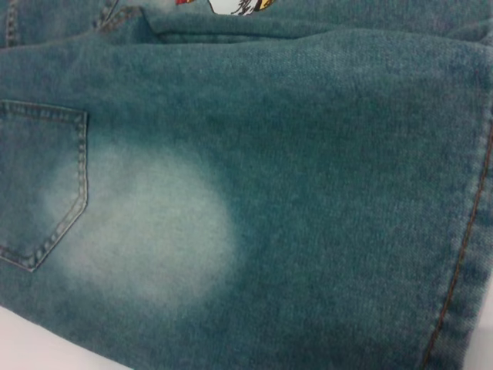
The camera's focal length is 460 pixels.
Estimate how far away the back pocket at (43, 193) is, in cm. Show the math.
Actual size ~ 11.2 cm
Opposite edges: (43, 105), (43, 260)
Size in the image = 260 - 105 = 155 px
Distance = focal length * actual size / size in the image = 460 * 11.2 / 155 = 33.2 cm
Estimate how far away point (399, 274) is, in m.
0.208
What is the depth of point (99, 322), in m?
0.285
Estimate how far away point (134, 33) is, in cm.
28.1
